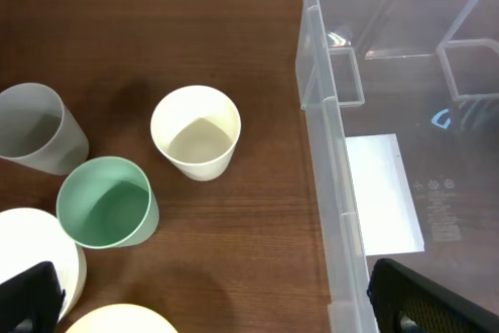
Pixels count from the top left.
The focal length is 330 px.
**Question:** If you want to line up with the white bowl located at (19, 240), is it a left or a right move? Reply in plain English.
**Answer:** To center on the white bowl located at (19, 240), the arm must translate left.

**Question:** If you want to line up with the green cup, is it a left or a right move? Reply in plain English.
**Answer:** To center on the green cup, the arm must translate left.

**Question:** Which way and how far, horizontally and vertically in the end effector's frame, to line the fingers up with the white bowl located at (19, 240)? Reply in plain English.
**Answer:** To line the gripper up with the white bowl located at (19, 240) in its own frame, it should move 199 millimeters left and 141 millimeters down.

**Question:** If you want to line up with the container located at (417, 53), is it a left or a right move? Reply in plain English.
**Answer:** To center on the container located at (417, 53), the arm must translate right.

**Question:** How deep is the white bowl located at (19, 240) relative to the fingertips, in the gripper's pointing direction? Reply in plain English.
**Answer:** Measured along the approach axis, the fingertips are short of the white bowl located at (19, 240) by 187 millimeters.

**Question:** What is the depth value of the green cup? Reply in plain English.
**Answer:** Looking through the camera, the green cup is about 336 millimeters away.

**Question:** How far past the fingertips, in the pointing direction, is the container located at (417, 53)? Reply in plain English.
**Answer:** The forward offset of the container located at (417, 53) from the gripper's fingertips along the gripper's pointing direction is 335 millimeters.

